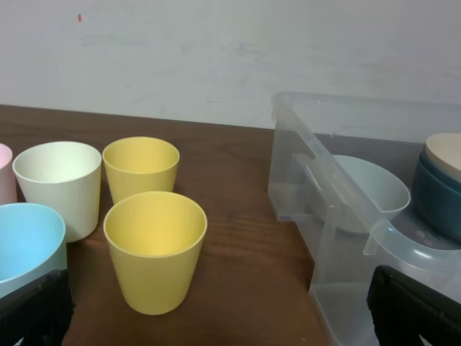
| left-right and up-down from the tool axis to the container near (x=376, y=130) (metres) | right 0.209; down 0.054 |
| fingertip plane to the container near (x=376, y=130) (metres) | 0.316 |
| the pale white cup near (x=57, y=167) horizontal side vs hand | left |
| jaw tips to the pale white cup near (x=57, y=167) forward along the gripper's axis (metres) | 0.223 |
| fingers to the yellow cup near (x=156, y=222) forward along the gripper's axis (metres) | 0.155 |
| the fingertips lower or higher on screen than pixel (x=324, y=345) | higher |
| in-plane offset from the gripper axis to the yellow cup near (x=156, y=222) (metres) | left 0.051; down 0.086 |
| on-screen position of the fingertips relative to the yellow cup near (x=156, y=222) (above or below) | below |
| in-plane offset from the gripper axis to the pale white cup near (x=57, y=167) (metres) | left 0.164; down 0.065 |
